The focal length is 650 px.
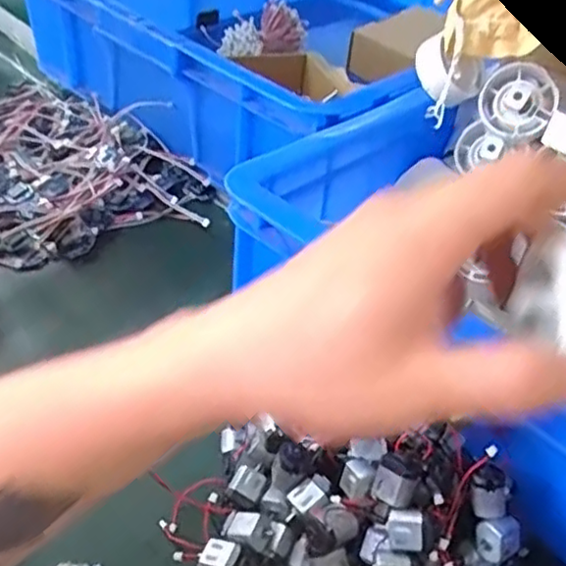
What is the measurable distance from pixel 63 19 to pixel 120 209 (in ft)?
0.768

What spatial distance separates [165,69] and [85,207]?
133mm

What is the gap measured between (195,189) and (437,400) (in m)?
0.434

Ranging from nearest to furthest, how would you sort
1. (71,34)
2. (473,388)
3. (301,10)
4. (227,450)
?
(473,388) → (227,450) → (71,34) → (301,10)

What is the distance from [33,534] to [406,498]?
0.169 meters

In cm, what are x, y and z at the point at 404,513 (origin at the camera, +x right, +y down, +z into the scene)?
(5.8, 11.0, 30.9)

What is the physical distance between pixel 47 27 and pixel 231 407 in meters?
0.611

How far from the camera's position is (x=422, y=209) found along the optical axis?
212 mm

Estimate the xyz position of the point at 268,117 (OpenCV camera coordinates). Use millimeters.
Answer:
(-11, -129, 510)

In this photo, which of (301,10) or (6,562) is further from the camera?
(301,10)

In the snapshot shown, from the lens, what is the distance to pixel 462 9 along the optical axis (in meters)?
0.432

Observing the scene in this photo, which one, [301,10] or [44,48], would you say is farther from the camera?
[301,10]

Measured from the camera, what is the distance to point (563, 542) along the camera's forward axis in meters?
0.345

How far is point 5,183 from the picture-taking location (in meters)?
0.574

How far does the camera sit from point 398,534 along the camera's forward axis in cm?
30.7

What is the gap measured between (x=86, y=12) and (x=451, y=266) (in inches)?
21.36

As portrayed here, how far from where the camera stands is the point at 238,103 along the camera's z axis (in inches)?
20.57

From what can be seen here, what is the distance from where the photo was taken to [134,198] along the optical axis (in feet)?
1.896

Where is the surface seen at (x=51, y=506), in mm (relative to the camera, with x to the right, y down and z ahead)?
(-83, 80, 233)

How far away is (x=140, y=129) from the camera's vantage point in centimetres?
62.7

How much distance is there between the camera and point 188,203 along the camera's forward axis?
0.584 metres

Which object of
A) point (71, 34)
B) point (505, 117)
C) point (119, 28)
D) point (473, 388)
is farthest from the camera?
point (71, 34)

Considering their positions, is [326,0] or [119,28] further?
[326,0]
